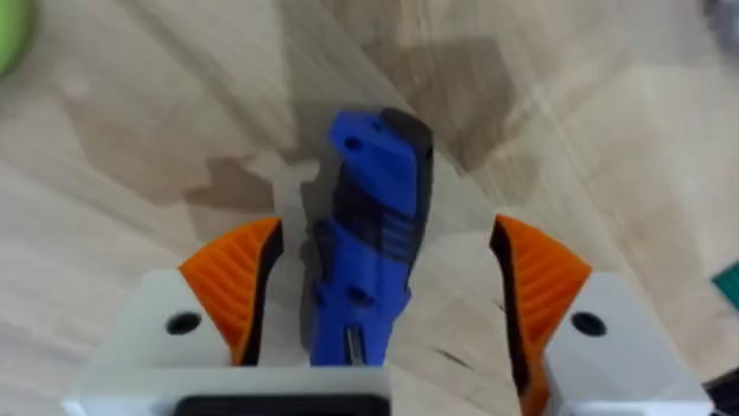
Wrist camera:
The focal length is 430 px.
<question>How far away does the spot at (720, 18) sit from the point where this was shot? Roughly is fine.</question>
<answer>19 cm</answer>
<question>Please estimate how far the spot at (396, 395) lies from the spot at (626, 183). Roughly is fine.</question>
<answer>26 cm</answer>
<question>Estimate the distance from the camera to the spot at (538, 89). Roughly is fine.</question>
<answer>20 cm</answer>
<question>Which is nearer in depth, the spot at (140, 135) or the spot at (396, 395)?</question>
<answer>the spot at (140, 135)</answer>
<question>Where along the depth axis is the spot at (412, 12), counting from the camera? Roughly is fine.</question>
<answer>16 cm</answer>
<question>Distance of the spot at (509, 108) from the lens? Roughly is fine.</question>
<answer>20 cm</answer>
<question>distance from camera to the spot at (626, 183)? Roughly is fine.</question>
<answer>26 cm</answer>
